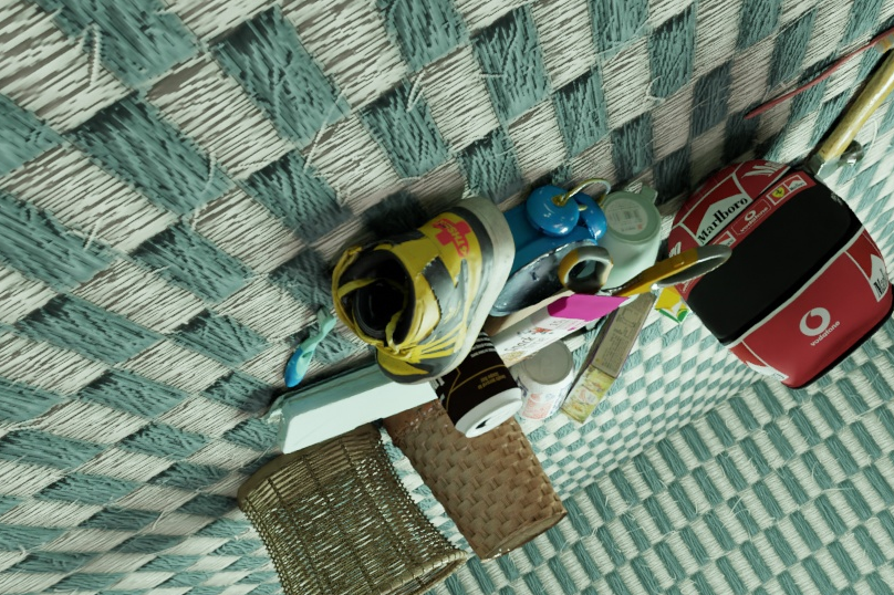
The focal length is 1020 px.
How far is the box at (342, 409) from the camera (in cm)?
102.4
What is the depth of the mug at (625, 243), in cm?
100.5
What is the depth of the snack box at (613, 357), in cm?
132.4
